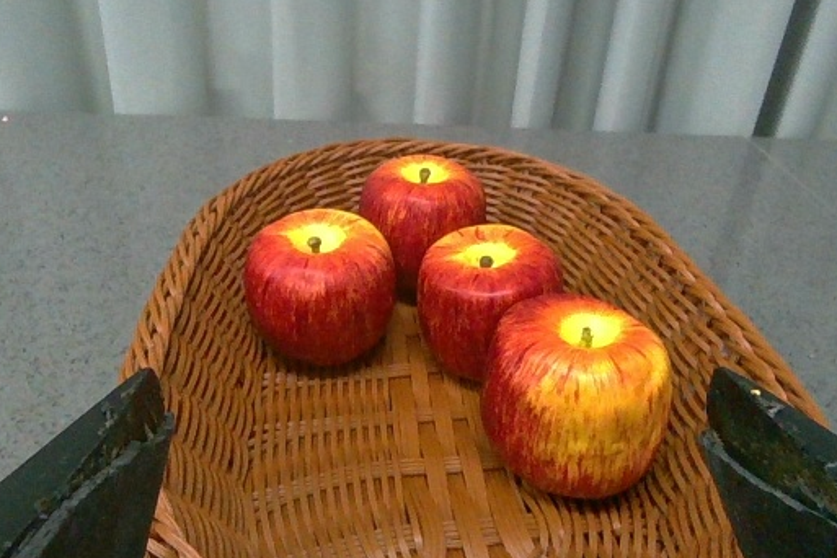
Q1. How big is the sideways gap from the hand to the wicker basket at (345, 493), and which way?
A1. 1.6 cm left.

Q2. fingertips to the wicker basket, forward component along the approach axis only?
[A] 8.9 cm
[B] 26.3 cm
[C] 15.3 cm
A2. [A]

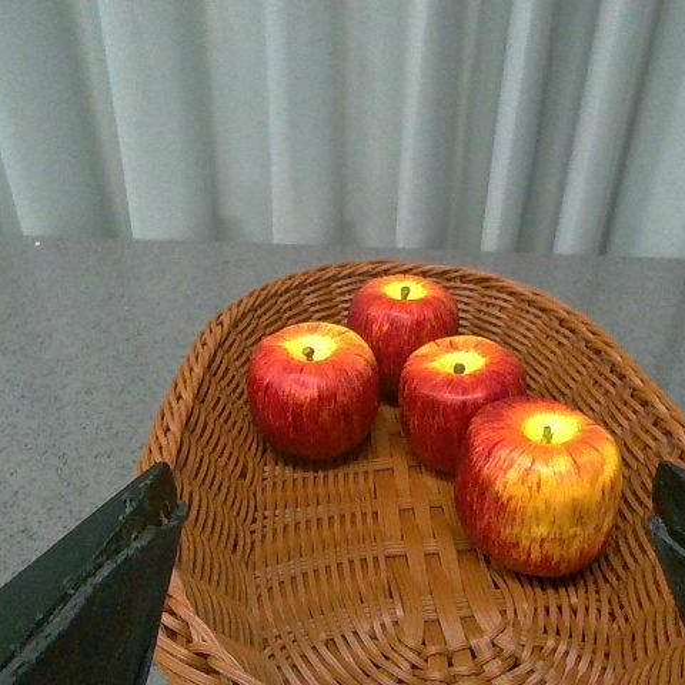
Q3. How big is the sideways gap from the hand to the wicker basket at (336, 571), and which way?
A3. 1.6 cm left.

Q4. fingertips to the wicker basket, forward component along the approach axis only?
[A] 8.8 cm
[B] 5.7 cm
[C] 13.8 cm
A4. [A]

